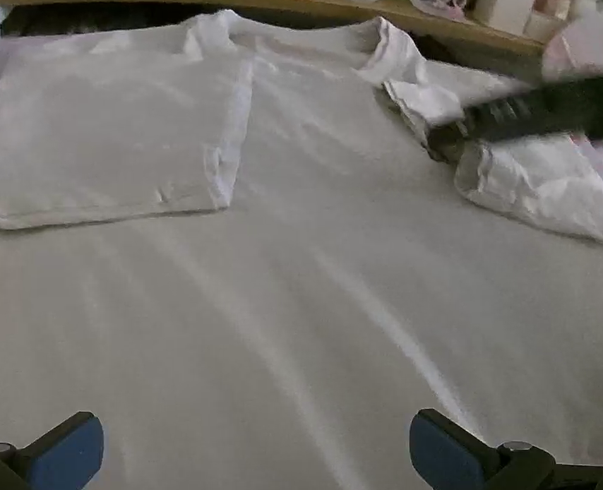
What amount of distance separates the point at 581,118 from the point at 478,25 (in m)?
0.396

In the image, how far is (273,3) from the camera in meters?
0.473

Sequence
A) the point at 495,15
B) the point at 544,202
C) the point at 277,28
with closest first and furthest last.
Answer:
1. the point at 544,202
2. the point at 277,28
3. the point at 495,15

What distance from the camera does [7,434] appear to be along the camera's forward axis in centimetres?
15.7

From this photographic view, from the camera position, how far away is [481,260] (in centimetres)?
28.1

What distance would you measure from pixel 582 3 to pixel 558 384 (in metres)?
0.505

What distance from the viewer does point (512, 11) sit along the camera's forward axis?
1.747 feet

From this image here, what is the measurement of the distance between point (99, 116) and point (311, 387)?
22.2 centimetres

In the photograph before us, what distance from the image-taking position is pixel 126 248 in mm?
236

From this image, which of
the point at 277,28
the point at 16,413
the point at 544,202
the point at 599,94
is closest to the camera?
the point at 16,413

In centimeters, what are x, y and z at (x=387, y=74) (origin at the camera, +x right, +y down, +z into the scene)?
(7.5, -14.8, 43.8)

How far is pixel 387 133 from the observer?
1.188 feet

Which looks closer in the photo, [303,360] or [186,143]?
[303,360]

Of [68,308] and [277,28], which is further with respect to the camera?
[277,28]

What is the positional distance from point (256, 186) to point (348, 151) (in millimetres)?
77

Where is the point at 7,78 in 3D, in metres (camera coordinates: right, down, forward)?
(-0.211, -0.127, 0.330)

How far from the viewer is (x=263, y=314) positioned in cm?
22.2

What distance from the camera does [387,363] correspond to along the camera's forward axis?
215 mm

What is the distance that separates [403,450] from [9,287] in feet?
0.584

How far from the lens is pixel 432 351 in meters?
0.225

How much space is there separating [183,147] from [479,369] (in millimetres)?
200

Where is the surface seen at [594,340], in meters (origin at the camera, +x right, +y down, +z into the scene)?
(0.160, 0.048, 0.252)
